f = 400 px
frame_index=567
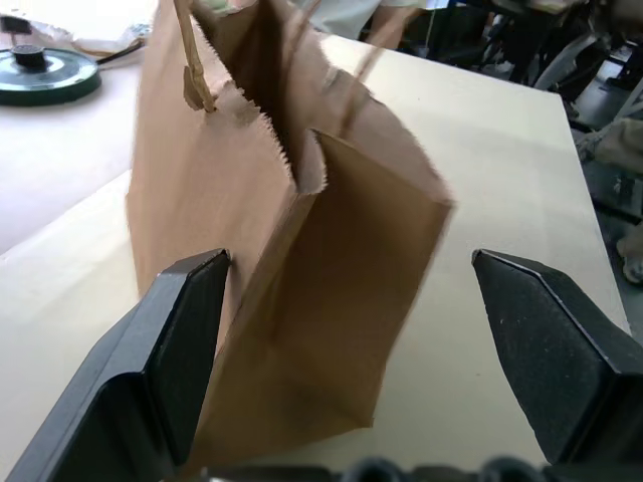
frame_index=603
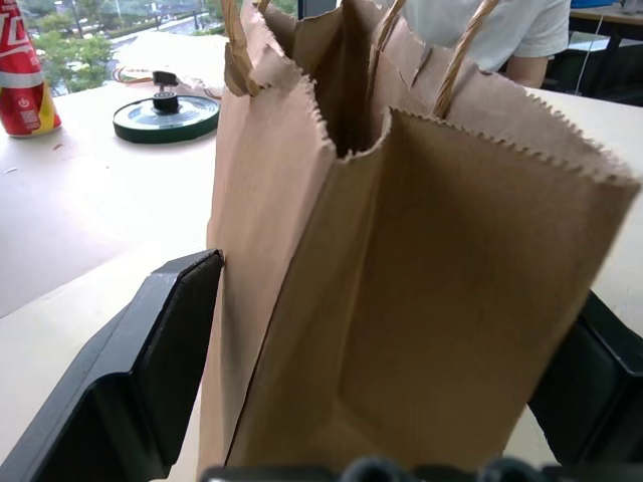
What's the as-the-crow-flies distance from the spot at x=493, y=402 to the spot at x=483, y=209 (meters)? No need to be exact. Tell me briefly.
0.04 metres
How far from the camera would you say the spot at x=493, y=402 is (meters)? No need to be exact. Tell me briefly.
Looks like 0.07 metres.
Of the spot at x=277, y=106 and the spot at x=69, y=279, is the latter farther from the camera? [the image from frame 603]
Yep.
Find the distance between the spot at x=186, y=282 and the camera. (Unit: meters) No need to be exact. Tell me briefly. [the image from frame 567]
It's 0.08 metres away.
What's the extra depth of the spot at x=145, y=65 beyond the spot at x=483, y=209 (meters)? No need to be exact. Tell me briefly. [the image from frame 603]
That's about 0.50 metres.
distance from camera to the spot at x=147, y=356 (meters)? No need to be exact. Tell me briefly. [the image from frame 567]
Depth: 0.06 metres.
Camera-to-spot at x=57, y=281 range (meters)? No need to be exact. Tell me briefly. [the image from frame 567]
I'd say 0.23 metres.
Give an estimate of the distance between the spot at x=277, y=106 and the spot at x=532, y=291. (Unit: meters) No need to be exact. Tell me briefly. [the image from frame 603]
I'd say 0.06 metres.
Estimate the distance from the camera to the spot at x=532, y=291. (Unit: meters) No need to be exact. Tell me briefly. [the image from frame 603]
About 0.06 metres.
